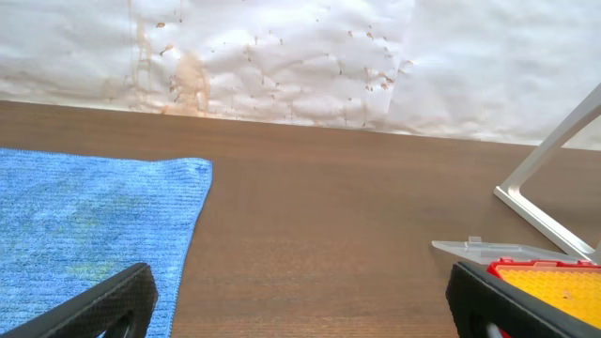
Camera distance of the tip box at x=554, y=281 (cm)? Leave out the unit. 25.6
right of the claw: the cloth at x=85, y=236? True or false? false
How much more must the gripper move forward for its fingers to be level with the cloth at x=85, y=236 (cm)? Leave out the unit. 15.8
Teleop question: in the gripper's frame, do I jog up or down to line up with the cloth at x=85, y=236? down
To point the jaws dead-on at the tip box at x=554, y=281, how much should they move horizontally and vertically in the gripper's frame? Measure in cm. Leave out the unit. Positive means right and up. 21.3, -12.4
